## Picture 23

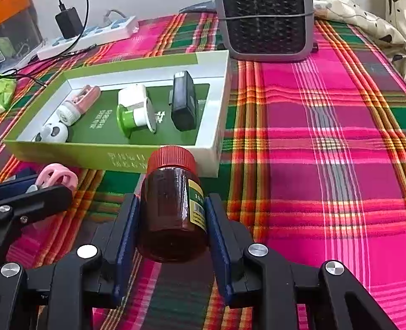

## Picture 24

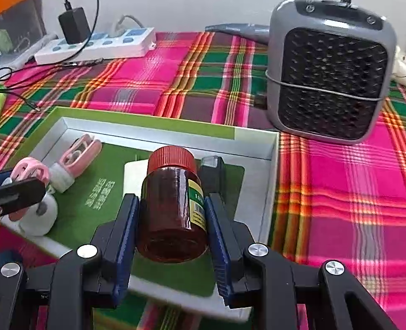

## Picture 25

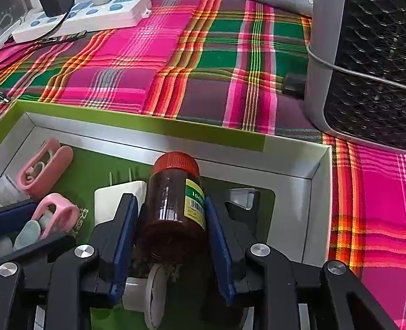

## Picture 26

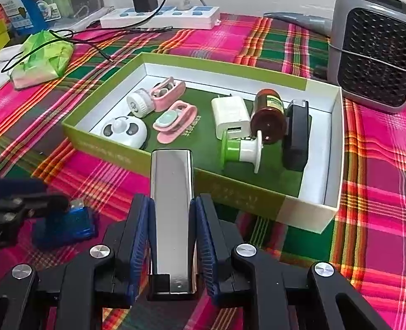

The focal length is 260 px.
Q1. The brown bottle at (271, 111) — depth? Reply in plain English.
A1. The brown bottle at (271, 111) has a depth from the camera of 0.200 metres.

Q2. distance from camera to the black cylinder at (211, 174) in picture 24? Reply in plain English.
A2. Relative to the camera, the black cylinder at (211, 174) in picture 24 sits at a depth of 0.195 metres.

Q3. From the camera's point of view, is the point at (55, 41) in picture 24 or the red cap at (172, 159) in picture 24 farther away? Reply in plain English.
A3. Depth comparison of the red cap at (172, 159) in picture 24 and the point at (55, 41) in picture 24: the farther is the point at (55, 41) in picture 24.

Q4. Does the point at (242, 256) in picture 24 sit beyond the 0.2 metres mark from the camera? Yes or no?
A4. no

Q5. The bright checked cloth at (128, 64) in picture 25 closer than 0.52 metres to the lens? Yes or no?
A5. yes

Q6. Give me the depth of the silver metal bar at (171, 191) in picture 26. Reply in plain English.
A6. The distance from the camera to the silver metal bar at (171, 191) in picture 26 is 0.123 metres.

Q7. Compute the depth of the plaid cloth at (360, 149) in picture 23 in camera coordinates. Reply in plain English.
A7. The plaid cloth at (360, 149) in picture 23 lies at roughly 0.193 metres from the camera.

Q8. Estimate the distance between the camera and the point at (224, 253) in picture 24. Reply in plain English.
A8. The point at (224, 253) in picture 24 is at a depth of 0.085 metres.

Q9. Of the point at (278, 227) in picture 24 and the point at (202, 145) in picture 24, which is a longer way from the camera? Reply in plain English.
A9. Comparing the point at (202, 145) in picture 24 and the point at (278, 227) in picture 24, the more distant object is the point at (202, 145) in picture 24.

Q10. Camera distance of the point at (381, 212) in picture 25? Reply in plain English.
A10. The distance between the lens and the point at (381, 212) in picture 25 is 0.138 metres.

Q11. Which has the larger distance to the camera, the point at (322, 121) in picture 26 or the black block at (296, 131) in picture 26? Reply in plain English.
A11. In terms of distance to the camera, between the point at (322, 121) in picture 26 and the black block at (296, 131) in picture 26 the larger belongs to the point at (322, 121) in picture 26.

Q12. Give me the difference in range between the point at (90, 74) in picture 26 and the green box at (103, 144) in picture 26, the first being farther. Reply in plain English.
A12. Relative to the green box at (103, 144) in picture 26, the point at (90, 74) in picture 26 is further back by 0.137 metres.

